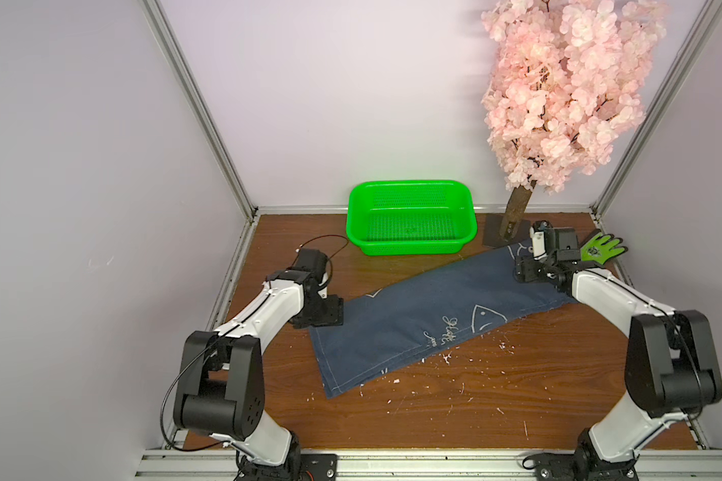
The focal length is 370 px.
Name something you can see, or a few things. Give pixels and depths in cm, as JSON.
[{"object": "aluminium front rail frame", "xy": [391, 475], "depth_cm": 76.1}, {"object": "green plastic basket", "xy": [390, 217], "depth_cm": 121.1}, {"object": "pink artificial blossom tree", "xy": [570, 69], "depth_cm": 68.4}]
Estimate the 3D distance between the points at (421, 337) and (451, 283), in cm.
17.9
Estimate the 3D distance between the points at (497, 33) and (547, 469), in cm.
87.6
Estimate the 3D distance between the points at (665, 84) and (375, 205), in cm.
84.6
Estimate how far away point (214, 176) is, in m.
1.092
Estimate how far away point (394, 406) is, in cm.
83.5
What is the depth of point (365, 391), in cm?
85.6
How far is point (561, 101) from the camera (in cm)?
74.6
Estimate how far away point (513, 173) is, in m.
0.895
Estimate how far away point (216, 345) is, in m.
0.492
